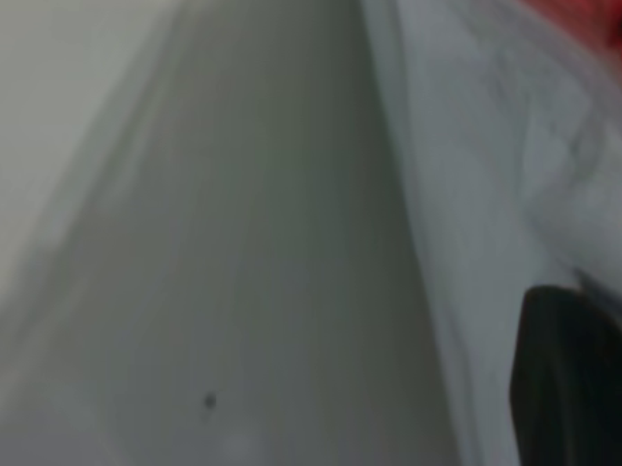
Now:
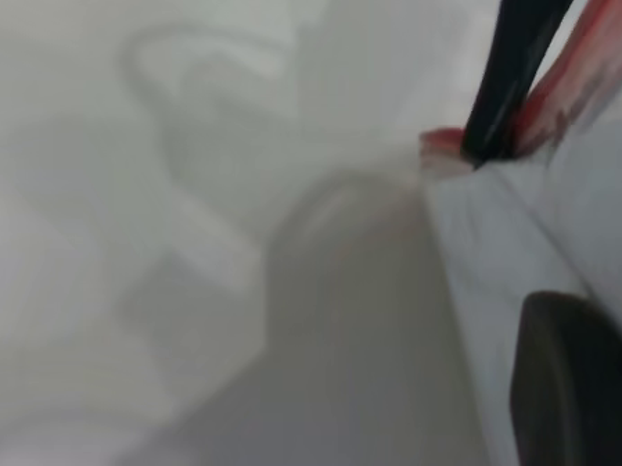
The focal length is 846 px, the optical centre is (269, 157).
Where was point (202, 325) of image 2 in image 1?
[147, 136]
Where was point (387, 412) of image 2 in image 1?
[300, 301]
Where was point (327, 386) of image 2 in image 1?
[252, 251]
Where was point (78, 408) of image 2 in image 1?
out of view
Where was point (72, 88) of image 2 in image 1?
out of view
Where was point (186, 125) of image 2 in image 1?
out of view
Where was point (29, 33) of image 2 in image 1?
out of view
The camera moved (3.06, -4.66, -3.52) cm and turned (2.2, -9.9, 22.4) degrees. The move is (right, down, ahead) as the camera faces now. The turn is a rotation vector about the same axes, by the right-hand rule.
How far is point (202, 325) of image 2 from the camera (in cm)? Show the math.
Match in image 1: (147, 136)
Lens distortion: small
Corrected for the turn = (147, 136) rotated by (-2.2, 9.9, -22.4) degrees = (298, 187)
Shift in y = 187 - 325 = -138 px
Pixels from centre = 187 - 157 = 30 px
Depth = (focal length · move down - pixels from centre · move ahead) / shift = (846 · (-4.66) - 30 · (-3.52)) / (-138) = (-3942.36 - (-105.6)) / (-138) = -3836.76 / (-138) = 27.8 cm
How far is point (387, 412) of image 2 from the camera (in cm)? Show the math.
Match in image 1: (300, 301)
Lens distortion: small
Corrected for the turn = (300, 301) rotated by (-2.2, 9.9, -22.4) degrees = (507, 286)
Shift in y = 286 - 412 = -126 px
Pixels from centre = 286 - 157 = 129 px
Depth = (focal length · move down - pixels from centre · move ahead) / shift = (846 · (-4.66) - 129 · (-3.52)) / (-126) = (-3942.36 - (-454.08)) / (-126) = -3488.28 / (-126) = 27.7 cm
